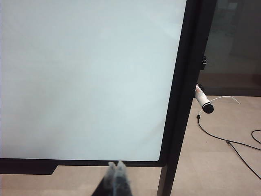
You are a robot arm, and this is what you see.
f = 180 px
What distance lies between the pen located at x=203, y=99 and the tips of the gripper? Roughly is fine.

0.22 m

